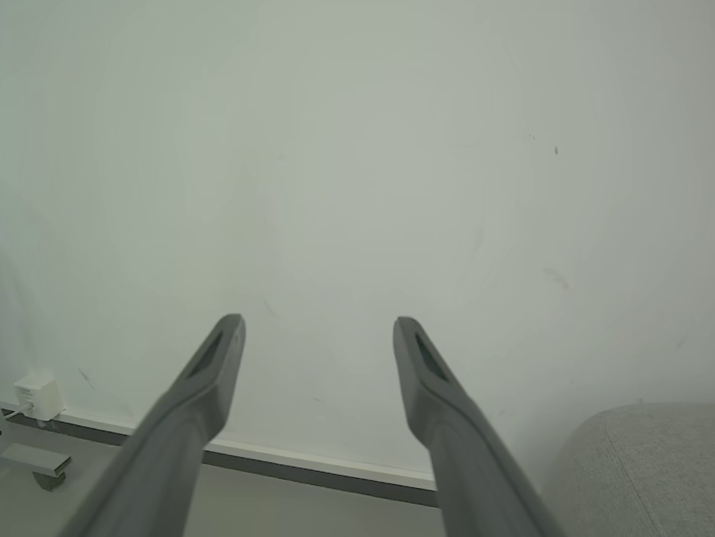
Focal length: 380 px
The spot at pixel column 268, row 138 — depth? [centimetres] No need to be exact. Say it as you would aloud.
fifty-six centimetres

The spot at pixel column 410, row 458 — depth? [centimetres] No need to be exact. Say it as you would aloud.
sixty-seven centimetres

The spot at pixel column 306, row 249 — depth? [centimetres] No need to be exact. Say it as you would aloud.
sixty centimetres

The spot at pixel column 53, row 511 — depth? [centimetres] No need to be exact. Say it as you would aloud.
sixty-four centimetres

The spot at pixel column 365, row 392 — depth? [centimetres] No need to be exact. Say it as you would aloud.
sixty-five centimetres

